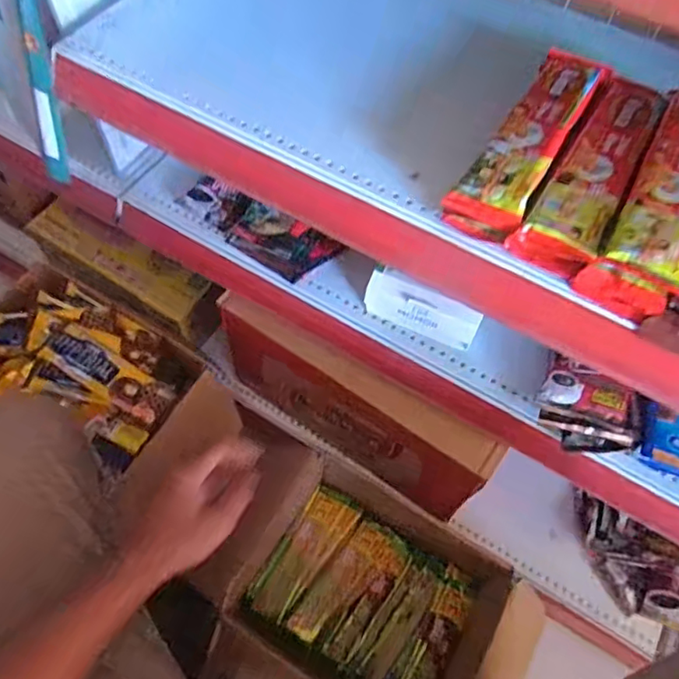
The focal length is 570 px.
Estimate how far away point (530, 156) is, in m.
0.440
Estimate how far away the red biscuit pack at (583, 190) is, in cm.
44.1
